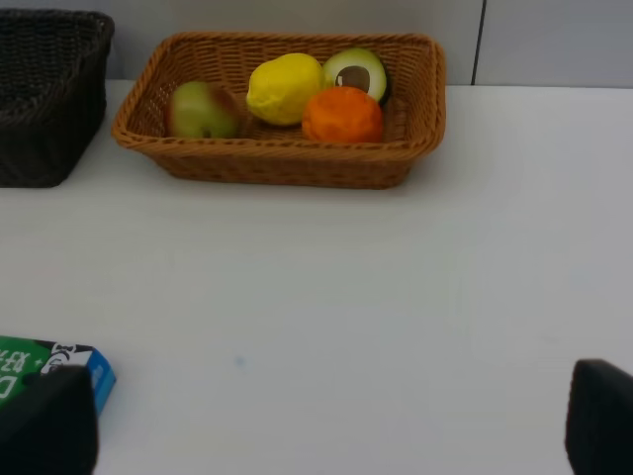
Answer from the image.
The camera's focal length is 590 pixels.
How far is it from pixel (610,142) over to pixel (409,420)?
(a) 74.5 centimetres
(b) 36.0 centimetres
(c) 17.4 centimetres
b
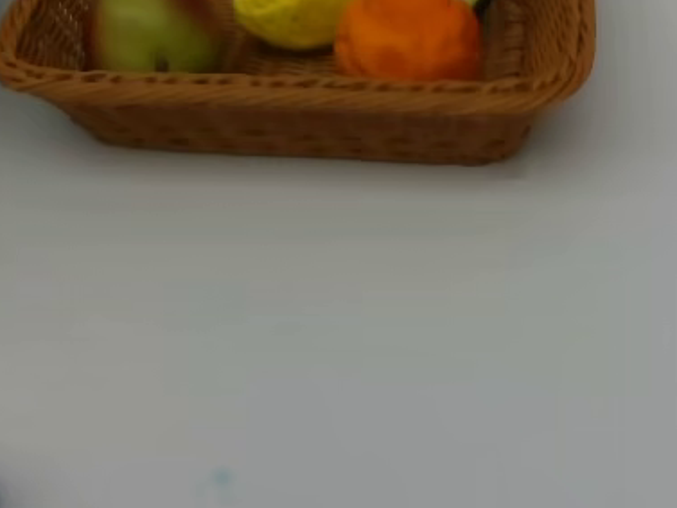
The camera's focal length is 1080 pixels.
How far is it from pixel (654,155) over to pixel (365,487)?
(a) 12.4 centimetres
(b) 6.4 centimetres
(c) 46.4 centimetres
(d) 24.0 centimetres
d
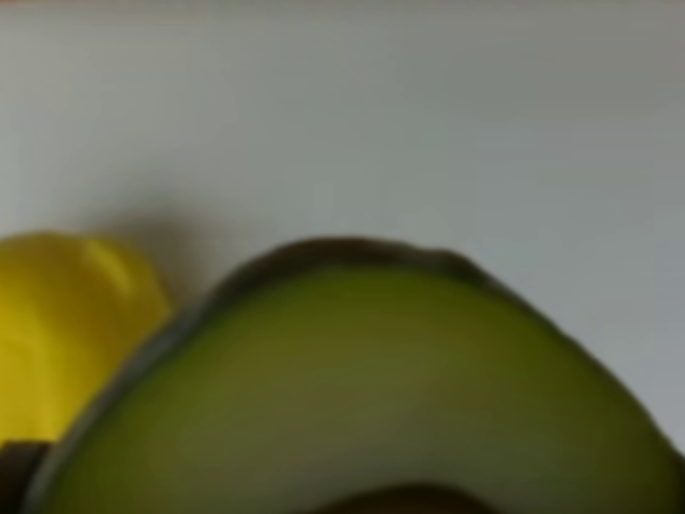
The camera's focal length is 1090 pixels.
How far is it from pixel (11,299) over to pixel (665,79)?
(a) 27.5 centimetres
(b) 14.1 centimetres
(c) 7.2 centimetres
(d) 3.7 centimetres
b
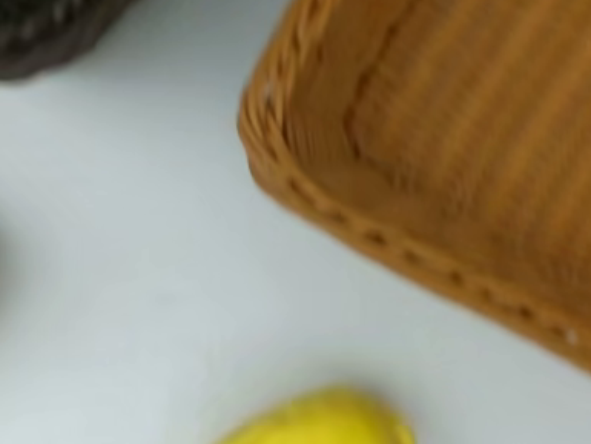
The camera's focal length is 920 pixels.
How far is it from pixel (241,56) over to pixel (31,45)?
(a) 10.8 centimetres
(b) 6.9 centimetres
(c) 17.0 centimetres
a
